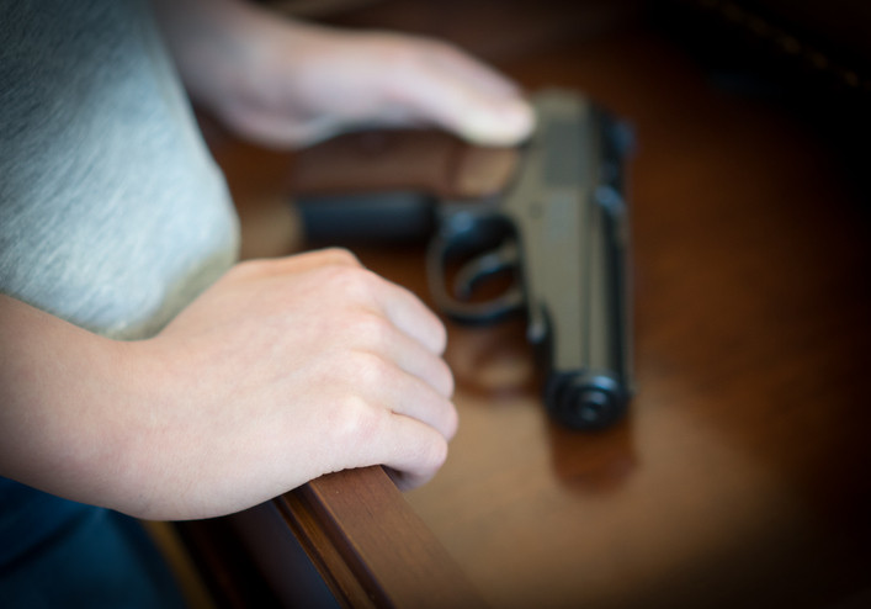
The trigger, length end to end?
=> 2.9 centimetres
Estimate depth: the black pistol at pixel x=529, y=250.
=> 43.8 centimetres
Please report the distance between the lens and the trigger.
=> 45.0 centimetres
